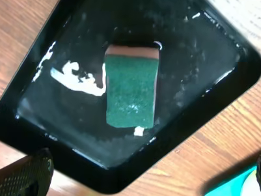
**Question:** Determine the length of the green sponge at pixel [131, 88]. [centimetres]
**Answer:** Estimated 9.2 centimetres.

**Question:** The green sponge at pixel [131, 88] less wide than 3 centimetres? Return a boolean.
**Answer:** False

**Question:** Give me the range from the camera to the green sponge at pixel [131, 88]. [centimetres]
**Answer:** It's 22.4 centimetres away.

